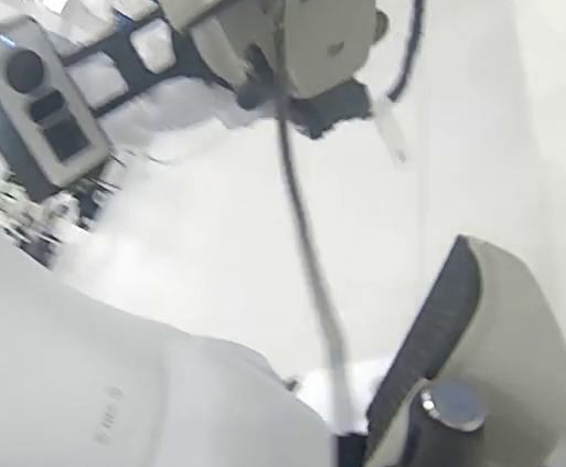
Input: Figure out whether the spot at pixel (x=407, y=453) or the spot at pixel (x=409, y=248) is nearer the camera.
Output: the spot at pixel (x=407, y=453)
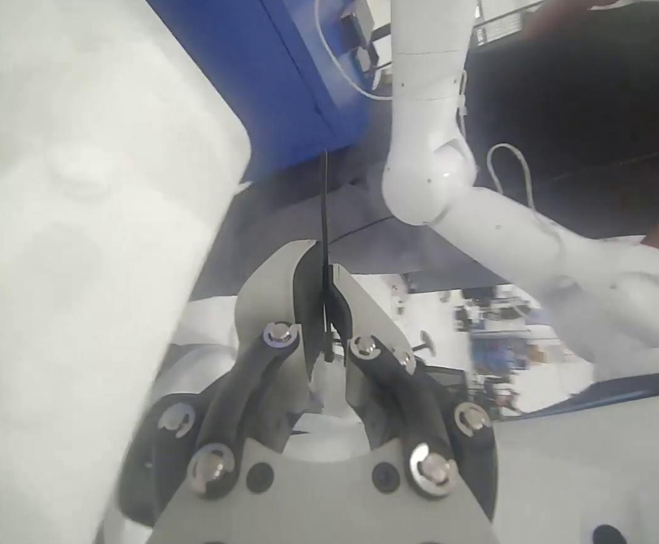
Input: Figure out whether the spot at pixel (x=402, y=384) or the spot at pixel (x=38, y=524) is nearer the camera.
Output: the spot at pixel (x=402, y=384)
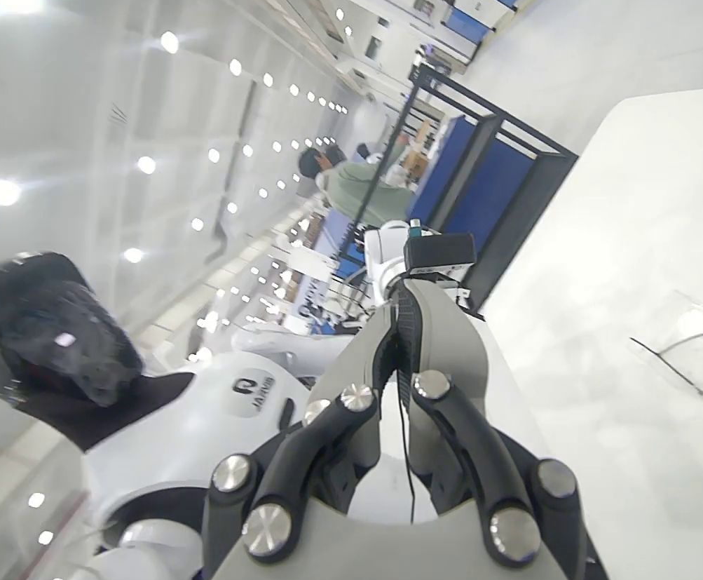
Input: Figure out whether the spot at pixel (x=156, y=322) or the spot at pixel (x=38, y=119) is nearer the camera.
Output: the spot at pixel (x=38, y=119)
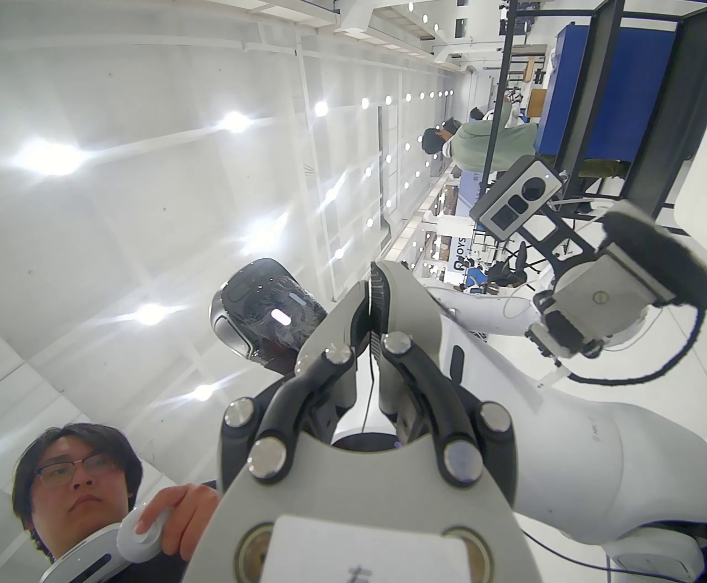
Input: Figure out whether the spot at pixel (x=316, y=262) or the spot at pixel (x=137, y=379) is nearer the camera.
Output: the spot at pixel (x=137, y=379)
